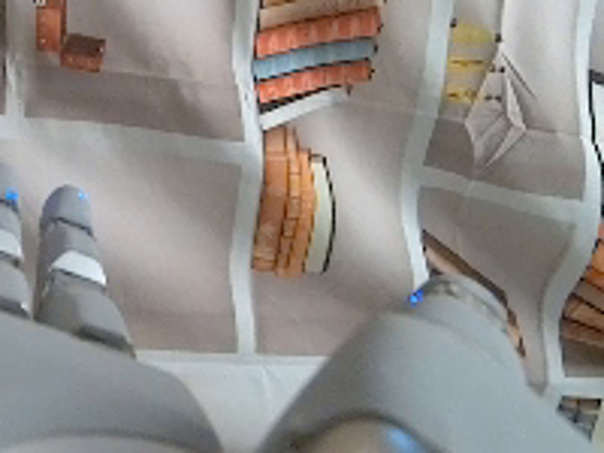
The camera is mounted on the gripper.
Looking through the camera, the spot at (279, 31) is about 0.580 meters away.
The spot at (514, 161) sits 0.645 meters from the camera.
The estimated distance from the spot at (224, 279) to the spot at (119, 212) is 0.108 meters.
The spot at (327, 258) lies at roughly 0.627 meters from the camera.
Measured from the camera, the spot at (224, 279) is 0.598 meters away.
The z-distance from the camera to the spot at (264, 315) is 0.619 meters.
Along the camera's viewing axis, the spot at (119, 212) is 0.544 meters out.
